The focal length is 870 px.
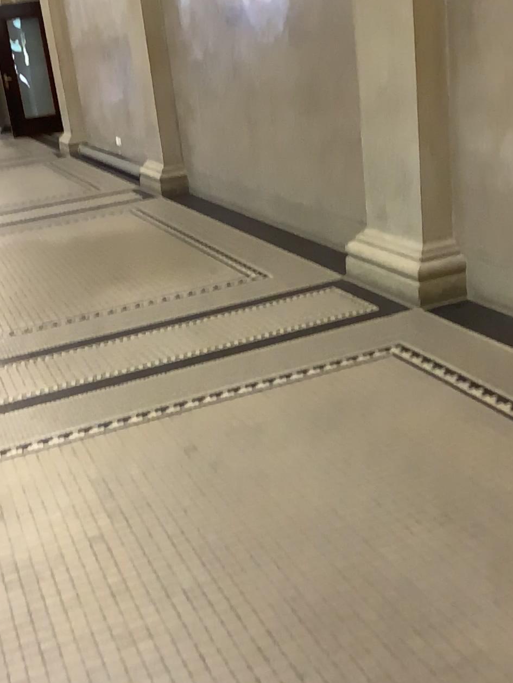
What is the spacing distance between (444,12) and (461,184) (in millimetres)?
791

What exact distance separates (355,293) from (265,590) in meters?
2.65

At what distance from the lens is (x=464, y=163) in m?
4.15

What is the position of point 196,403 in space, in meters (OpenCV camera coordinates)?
(-0.25, 0.25, 3.56)

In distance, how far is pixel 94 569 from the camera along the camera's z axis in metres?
2.49

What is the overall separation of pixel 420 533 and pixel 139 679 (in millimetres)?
904

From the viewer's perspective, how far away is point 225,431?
327 cm

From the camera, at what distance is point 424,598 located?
2.24 metres

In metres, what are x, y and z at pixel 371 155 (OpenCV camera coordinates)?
(0.59, -0.97, 4.51)

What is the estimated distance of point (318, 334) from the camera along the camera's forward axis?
13.7 feet

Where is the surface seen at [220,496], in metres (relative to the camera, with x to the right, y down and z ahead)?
(-0.12, 0.50, 2.81)

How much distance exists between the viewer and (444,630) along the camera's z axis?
212 cm

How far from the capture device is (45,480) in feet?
9.99

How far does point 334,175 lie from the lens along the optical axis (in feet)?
16.2

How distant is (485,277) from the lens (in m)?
4.21
